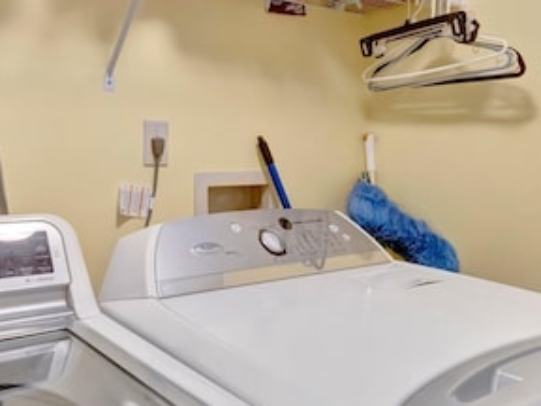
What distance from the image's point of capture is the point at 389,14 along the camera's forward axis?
72.1 inches

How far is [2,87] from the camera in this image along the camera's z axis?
108cm

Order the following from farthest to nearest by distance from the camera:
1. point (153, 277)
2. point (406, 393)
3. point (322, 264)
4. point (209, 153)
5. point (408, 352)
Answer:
1. point (209, 153)
2. point (322, 264)
3. point (153, 277)
4. point (408, 352)
5. point (406, 393)

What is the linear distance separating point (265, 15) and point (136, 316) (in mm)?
1077

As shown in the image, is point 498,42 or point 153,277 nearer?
point 153,277

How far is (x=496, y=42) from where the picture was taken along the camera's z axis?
1511mm

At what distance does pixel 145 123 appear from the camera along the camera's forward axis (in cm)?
132

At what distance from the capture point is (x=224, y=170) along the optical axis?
1494 mm

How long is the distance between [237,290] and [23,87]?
2.25ft

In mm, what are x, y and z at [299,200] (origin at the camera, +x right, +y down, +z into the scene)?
(77, -13, 1675)

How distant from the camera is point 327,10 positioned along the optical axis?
176 centimetres

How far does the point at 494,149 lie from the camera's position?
5.25ft

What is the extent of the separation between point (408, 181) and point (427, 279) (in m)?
0.67

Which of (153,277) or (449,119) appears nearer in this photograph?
(153,277)

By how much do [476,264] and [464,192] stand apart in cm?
21

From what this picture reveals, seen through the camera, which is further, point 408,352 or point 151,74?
point 151,74

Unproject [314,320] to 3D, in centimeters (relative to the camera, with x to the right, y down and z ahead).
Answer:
(6, 19, 89)

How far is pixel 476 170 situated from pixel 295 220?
2.19 ft

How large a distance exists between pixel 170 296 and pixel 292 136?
0.84 m

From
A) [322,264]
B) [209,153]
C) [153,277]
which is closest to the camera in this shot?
[153,277]

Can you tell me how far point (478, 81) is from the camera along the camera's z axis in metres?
1.61

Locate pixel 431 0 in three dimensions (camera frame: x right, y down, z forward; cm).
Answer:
(47, -62, 163)

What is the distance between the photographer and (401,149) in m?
1.81
